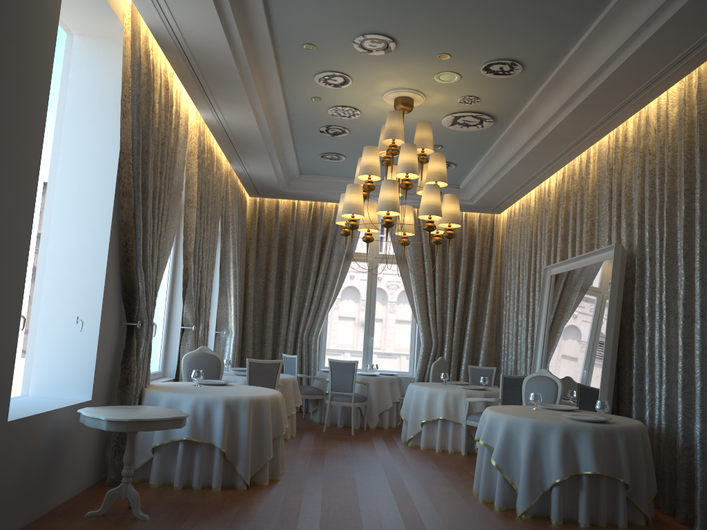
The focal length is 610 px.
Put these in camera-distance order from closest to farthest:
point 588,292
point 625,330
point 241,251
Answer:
point 625,330 → point 588,292 → point 241,251

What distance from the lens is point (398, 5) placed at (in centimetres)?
530

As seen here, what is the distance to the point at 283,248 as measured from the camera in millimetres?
12097

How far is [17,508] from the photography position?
4123 mm

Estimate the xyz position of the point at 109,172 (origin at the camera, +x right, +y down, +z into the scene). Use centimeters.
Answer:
(-220, -84, 552)

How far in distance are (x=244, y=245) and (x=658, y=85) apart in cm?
770

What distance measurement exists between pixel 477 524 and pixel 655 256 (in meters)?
3.37

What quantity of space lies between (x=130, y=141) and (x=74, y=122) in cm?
58

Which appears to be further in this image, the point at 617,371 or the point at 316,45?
the point at 617,371

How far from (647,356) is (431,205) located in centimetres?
270

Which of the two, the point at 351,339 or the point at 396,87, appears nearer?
the point at 396,87

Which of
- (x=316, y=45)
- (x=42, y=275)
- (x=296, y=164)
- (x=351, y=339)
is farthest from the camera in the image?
(x=351, y=339)

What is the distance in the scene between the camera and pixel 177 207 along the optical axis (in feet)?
23.1

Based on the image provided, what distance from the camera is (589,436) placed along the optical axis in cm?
522

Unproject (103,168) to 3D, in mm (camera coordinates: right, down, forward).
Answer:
(-2249, -874, 5518)

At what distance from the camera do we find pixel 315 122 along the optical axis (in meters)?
8.33

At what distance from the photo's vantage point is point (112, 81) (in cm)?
562

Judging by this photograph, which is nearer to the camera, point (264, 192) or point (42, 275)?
point (42, 275)

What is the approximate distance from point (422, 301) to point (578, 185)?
421 centimetres

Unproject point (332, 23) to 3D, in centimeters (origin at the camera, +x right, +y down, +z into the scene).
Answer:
(-20, -224, 568)

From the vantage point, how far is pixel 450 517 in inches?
202

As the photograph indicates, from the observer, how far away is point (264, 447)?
5.83 metres

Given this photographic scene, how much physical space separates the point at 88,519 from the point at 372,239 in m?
4.33
